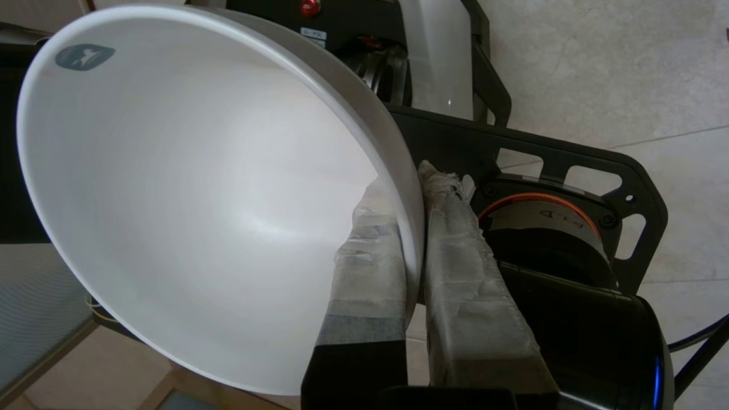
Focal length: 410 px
From where the picture was taken, the spot at pixel [23, 289] is about 118 centimeters away.
The estimated distance from the tiled floor seen at [634, 57] to the spot at pixel [43, 254] is 155 centimeters.
Comparing how far the spot at pixel [9, 271] and the spot at pixel [491, 4] are from the camera, the farther is the spot at pixel [9, 271].
When the spot at pixel [335, 36] and the spot at pixel [673, 232] are compared by camera distance, the farther is the spot at pixel [673, 232].
Taking depth into account, the spot at pixel [594, 89] and the spot at pixel [23, 289] are 153 centimeters apart.
Taking depth into account, the spot at pixel [9, 271] and the spot at pixel [491, 4] are 138 centimeters apart.
The spot at pixel [43, 254] is farther from the camera than the tiled floor seen at [634, 57] by 57 centimeters.
Looking through the camera, the spot at pixel [594, 89] is about 70 centimeters away.
